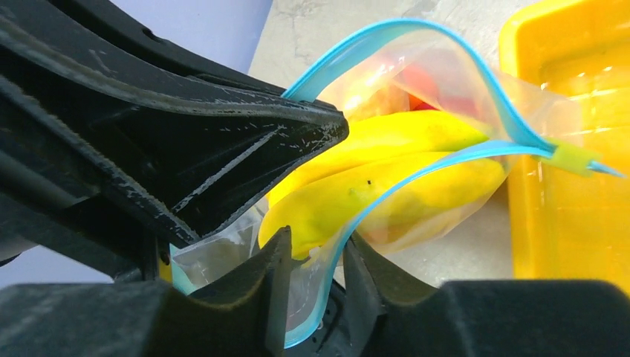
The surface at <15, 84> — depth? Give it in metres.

The surface at <15, 84> sits about 0.068 m away.

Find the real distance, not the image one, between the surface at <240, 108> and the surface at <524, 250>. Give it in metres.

The distance is about 0.189 m.

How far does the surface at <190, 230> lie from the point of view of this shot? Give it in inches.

Close to 4.9 in.

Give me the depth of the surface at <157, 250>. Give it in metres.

Maybe 0.118 m.

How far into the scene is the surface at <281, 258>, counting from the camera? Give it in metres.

It's 0.107 m away.

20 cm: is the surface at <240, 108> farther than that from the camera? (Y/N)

N

